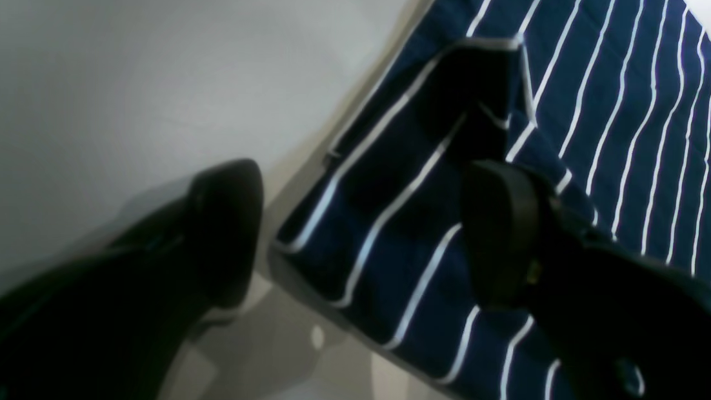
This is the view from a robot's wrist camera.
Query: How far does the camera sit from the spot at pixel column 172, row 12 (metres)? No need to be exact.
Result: 0.11
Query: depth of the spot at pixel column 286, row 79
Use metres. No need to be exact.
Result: 0.13
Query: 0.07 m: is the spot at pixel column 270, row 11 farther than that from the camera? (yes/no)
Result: yes
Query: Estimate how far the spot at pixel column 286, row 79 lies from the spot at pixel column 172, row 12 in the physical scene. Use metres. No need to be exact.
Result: 0.04
